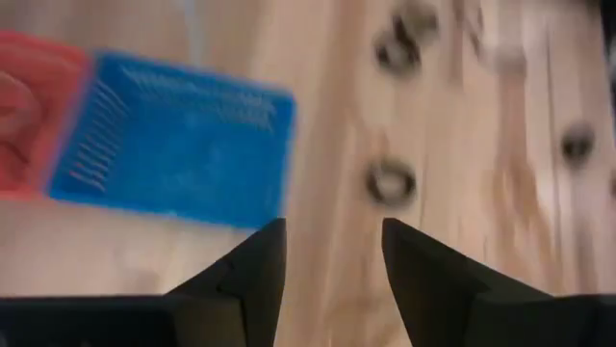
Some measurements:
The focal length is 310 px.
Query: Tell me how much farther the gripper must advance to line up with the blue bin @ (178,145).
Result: roughly 17.5 centimeters
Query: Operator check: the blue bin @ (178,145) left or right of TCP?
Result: left
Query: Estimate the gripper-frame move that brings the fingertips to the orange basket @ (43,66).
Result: 22.2 centimeters to the left; 5.4 centimeters up; 16.2 centimeters forward
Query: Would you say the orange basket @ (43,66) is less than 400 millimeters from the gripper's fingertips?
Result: yes
